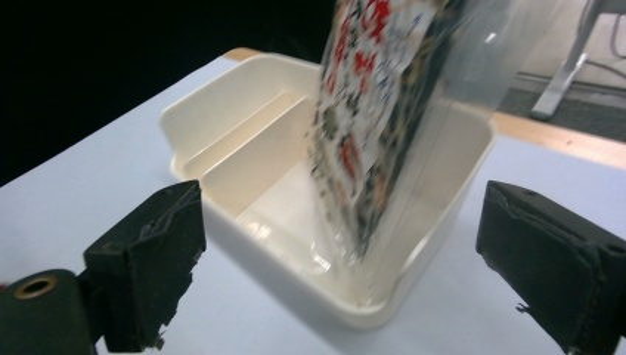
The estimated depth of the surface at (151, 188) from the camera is 0.344 m.
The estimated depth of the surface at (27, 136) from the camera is 0.997 m.
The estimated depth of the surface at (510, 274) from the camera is 0.080 m.
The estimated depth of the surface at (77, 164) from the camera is 0.395 m.
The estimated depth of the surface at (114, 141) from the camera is 0.420 m.
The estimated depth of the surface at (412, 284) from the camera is 0.224 m.
